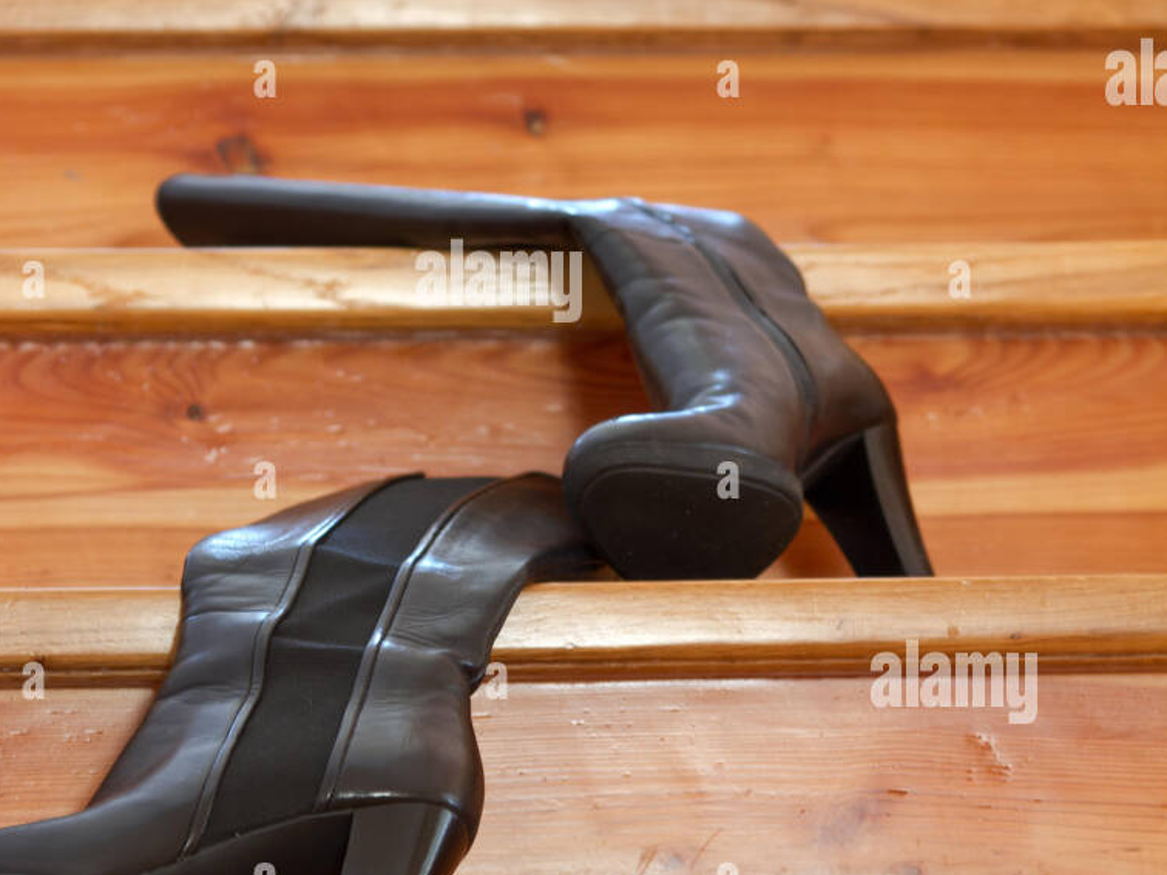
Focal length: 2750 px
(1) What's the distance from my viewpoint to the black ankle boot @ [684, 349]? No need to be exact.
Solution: ~1.2 m.
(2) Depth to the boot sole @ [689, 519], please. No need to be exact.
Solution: ~1.1 m.
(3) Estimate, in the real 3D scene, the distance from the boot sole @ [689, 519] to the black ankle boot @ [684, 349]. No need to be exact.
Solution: ~0.1 m.
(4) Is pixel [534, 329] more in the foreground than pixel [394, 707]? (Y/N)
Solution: N.
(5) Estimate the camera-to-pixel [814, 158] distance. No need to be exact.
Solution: ~1.5 m.
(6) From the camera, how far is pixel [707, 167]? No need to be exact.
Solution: ~1.5 m.
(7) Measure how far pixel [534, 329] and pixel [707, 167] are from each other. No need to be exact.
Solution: ~0.2 m.
